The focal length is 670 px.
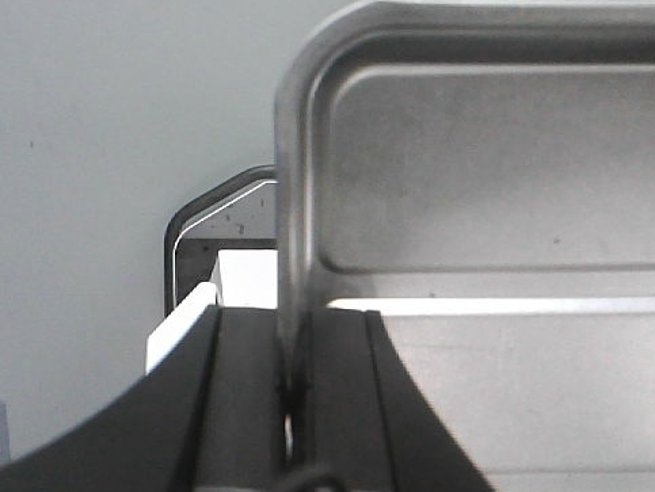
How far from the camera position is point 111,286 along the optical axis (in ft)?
3.35

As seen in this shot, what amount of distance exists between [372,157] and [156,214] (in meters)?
0.87

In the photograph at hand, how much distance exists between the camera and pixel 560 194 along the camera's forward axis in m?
0.15

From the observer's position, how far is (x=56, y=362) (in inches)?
41.04

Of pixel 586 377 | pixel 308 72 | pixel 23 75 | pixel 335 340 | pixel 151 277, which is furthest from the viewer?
pixel 151 277

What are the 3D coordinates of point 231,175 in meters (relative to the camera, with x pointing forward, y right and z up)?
(1.135, -0.166, 0.121)

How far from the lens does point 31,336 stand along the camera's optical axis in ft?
3.31

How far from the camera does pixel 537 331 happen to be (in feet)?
0.55

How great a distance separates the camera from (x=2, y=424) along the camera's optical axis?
1.32m

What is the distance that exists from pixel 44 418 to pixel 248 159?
59.5 centimetres

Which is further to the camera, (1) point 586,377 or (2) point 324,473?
(1) point 586,377

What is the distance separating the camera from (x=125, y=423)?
7.9cm

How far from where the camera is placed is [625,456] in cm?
18.3

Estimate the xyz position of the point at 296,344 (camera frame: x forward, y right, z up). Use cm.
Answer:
(11.1, -0.5, -1.6)

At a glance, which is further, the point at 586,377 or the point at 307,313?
the point at 586,377

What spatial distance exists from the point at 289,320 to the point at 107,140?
827mm

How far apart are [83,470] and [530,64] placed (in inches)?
4.67

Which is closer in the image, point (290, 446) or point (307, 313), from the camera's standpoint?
point (290, 446)

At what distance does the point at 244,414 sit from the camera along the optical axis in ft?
0.30

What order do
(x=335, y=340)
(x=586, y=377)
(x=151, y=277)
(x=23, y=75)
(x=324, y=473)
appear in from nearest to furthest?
1. (x=324, y=473)
2. (x=335, y=340)
3. (x=586, y=377)
4. (x=23, y=75)
5. (x=151, y=277)

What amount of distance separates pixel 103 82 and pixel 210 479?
0.89 m

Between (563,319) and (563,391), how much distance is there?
0.02m

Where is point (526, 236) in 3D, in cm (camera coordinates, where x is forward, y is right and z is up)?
(15.5, 4.5, 0.2)
